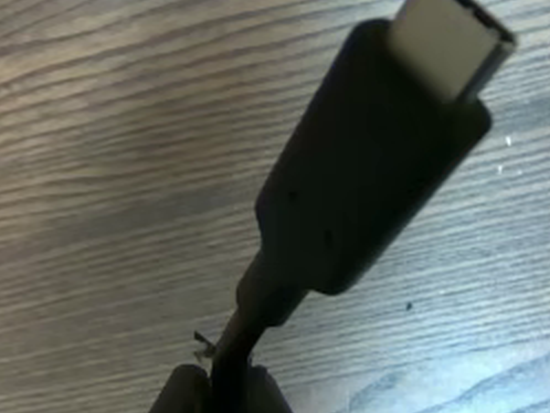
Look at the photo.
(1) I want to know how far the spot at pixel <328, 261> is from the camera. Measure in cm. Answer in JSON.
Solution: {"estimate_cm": 7.8}
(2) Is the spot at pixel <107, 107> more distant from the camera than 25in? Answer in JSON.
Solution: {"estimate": false}
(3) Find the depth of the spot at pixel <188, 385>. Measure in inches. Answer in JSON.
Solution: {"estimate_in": 3.4}
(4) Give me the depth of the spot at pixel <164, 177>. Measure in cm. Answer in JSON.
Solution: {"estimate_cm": 27.0}
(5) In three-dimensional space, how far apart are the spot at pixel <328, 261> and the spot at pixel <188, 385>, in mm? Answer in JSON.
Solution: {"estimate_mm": 23}
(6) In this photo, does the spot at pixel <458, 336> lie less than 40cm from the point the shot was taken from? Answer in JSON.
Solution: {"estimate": true}
